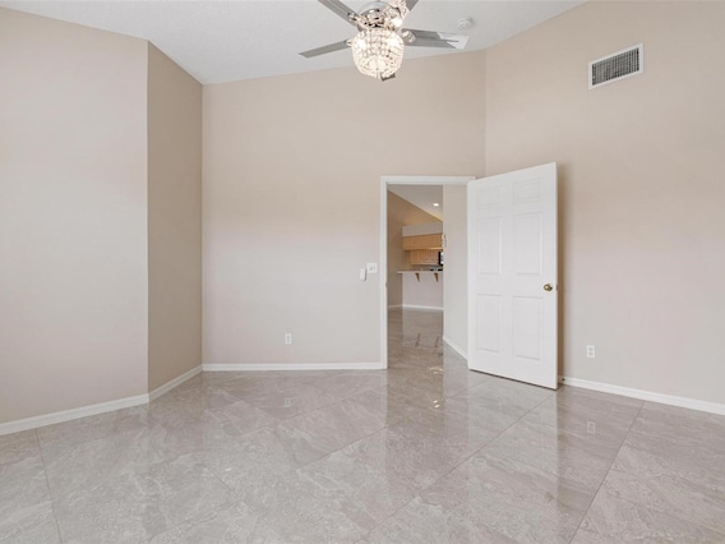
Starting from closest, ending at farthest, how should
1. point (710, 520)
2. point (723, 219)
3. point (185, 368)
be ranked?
point (710, 520), point (723, 219), point (185, 368)

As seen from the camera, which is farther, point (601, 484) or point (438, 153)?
point (438, 153)

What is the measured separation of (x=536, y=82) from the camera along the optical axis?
3.44 metres

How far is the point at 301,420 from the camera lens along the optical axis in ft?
8.42

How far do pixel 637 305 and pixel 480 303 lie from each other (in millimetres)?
1371

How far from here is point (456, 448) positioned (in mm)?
2109

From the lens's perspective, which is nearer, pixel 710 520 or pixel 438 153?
pixel 710 520

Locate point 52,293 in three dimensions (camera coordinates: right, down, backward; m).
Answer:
(-2.37, 0.16, -2.68)

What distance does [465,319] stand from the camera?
14.3 ft

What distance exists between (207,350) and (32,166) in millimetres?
2196

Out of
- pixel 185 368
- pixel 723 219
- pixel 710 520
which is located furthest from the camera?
pixel 185 368

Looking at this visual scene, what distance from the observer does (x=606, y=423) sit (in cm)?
239

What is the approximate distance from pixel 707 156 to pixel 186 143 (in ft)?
15.3

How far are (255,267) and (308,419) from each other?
6.18 feet

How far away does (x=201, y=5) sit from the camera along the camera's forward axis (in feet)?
8.93

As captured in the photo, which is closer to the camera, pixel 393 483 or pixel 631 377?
pixel 393 483

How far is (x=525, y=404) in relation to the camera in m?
2.79

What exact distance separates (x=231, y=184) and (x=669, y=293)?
4.34 metres

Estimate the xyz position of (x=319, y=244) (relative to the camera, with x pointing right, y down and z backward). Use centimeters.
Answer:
(-48, -31, -382)

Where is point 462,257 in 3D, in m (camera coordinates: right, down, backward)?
(1.37, -0.20, -4.50)

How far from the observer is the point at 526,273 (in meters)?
3.28

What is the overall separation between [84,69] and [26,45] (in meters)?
0.34

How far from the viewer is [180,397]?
310 centimetres
